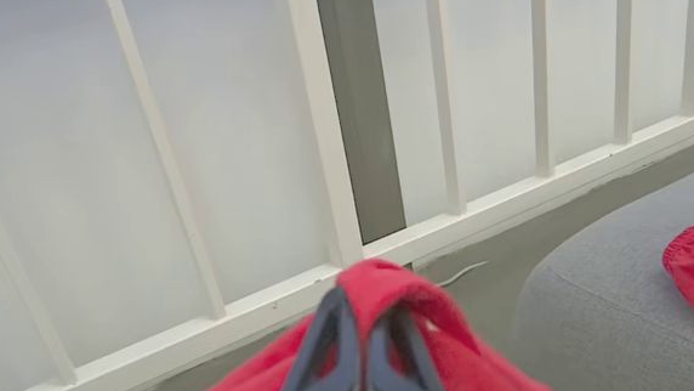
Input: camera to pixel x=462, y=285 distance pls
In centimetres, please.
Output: Roughly 107.6 centimetres
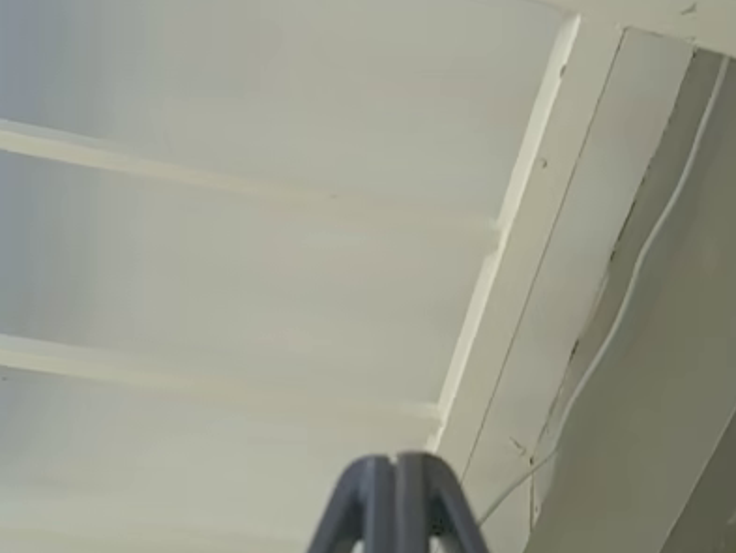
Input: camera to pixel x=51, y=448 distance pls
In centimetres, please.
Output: Roughly 111.8 centimetres
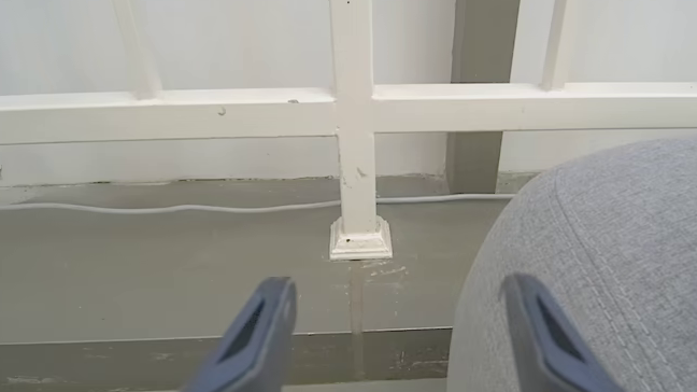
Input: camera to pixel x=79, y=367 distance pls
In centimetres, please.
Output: Roughly 52.6 centimetres
